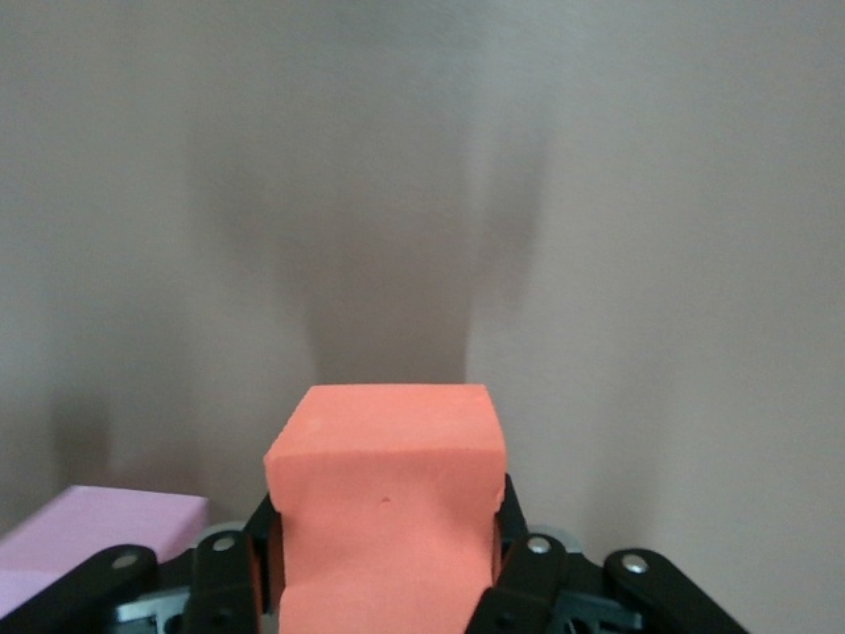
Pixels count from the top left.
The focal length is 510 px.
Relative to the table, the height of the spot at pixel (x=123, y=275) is 0 mm.
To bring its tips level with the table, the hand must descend 74 mm.
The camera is 222 mm above the table.
